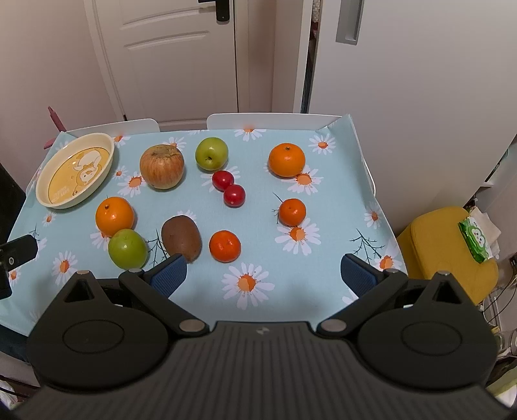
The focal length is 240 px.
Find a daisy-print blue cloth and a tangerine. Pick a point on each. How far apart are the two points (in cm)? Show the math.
Daisy-print blue cloth: pixel (284, 276), depth ≈ 28.6 cm
Tangerine: pixel (286, 161), depth ≈ 36.5 cm
Difference across the image ≈ 15.4 cm
Depth difference = 36.5 - 28.6 = 7.9 cm
Distance = sqrt(difference across the image^2 + depth difference^2) = sqrt(15.4^2 + 7.9^2) = 17.3 cm
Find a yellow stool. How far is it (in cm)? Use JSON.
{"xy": [431, 244], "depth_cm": 66.6}
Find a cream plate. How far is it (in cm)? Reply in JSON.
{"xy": [76, 171], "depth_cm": 39.0}
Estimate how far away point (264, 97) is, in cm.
132.2
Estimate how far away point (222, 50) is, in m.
1.079
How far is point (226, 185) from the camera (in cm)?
35.8
